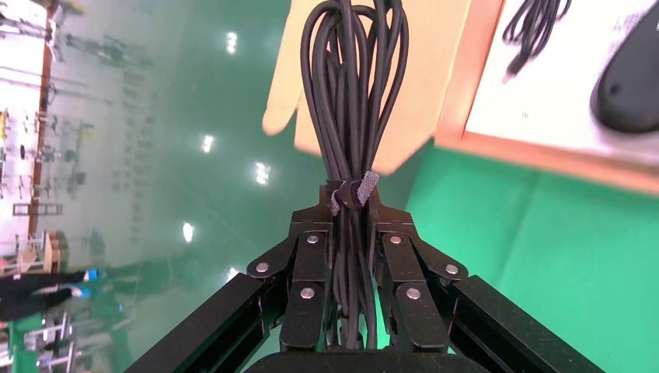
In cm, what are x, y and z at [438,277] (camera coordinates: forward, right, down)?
(10.4, 3.5, 2.8)

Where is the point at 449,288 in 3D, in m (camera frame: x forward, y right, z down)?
(0.100, 0.037, 0.031)

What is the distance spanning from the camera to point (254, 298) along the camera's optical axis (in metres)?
0.095

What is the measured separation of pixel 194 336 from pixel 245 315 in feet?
0.050

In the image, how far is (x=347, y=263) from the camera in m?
0.148

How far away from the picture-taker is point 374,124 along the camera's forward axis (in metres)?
0.150

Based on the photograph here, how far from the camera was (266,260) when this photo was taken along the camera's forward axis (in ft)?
0.358

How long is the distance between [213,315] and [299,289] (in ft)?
0.076

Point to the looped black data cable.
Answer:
(353, 100)

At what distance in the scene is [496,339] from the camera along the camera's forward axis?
0.282ft

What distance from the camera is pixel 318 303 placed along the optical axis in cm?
8.8

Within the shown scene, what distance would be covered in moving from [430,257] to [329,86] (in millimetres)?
86

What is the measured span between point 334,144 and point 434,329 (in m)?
0.089

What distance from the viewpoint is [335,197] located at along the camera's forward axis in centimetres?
14.6

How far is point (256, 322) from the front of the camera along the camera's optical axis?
96mm

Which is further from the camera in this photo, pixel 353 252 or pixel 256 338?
pixel 353 252

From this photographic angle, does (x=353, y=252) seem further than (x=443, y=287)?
Yes
